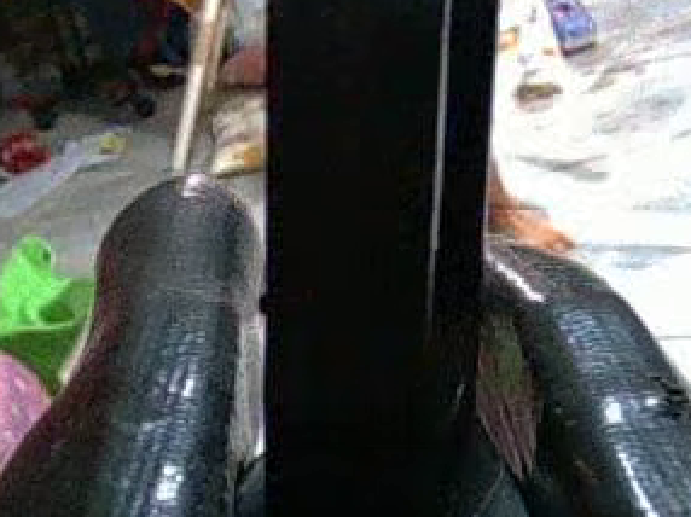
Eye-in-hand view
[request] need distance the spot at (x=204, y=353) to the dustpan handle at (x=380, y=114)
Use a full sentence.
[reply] The actual distance between the spot at (x=204, y=353) and the dustpan handle at (x=380, y=114) is close to 0.8 inches.
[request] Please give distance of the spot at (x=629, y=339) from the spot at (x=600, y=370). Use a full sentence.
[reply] The distance of the spot at (x=629, y=339) from the spot at (x=600, y=370) is about 0.2 inches.
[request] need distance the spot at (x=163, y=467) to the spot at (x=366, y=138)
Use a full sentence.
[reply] Going straight from the spot at (x=163, y=467) to the spot at (x=366, y=138) covers 0.9 inches.
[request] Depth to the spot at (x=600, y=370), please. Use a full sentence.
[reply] The spot at (x=600, y=370) sits 2.6 inches from the camera.
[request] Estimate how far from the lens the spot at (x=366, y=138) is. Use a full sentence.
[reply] The scene depth at the spot at (x=366, y=138) is 2.4 inches.
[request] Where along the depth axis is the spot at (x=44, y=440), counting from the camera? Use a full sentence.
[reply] The distance between the lens and the spot at (x=44, y=440) is 2.5 inches.
